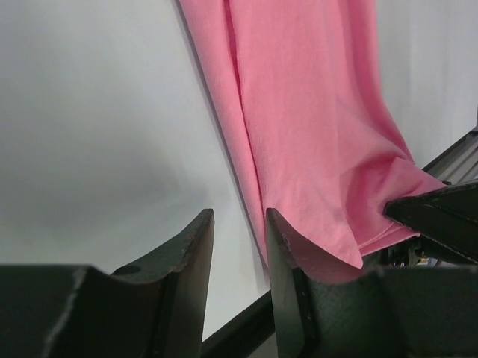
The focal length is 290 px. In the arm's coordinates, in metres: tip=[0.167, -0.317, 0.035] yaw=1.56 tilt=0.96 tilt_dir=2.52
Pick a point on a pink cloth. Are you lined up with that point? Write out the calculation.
Pink cloth: at (321, 156)
Where the gripper would land if lowered straight down: (206, 202)
Gap right in the picture ≈ 0.090 m
Gap up in the picture ≈ 0.024 m
Picture right, in the arm's axes = (cos(yaw), sin(yaw)) = (cos(1.56), sin(1.56)) = (0.011, 1.000)
Picture up, in the arm's axes = (-sin(yaw), cos(yaw)) = (-1.000, 0.011)
Move = gap right * picture right + gap up * picture up = 0.090 * (0.011, 1.000) + 0.024 * (-1.000, 0.011) = (-0.023, 0.090) m
Goal = tip + move = (0.167, -0.317) + (-0.023, 0.090) = (0.144, -0.227) m
Distance to move = sqrt((-0.023)^2 + 0.090^2) = 0.093 m
Lined up (within 0.02 m)? 0.093 >= 0.02, so no
